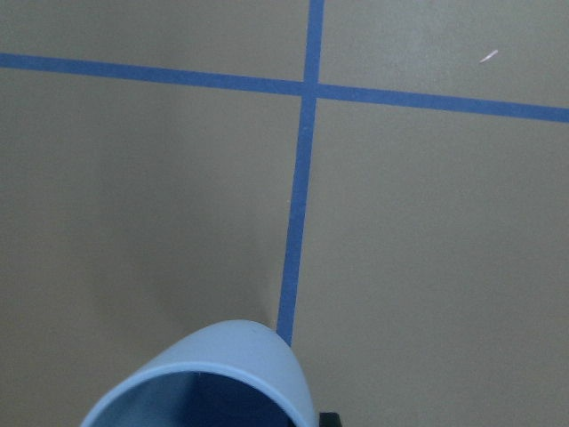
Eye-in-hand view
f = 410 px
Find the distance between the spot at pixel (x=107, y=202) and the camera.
0.261 m
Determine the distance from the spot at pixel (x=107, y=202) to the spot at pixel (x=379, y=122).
0.182 m
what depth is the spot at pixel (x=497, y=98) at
0.274 m
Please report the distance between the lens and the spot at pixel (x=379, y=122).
0.270 m
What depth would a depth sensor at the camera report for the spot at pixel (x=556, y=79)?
0.276 m
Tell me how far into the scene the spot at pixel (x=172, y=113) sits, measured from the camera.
0.268 m
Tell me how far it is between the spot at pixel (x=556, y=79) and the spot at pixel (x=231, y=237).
0.240 m
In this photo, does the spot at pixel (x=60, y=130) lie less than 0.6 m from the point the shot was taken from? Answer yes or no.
yes
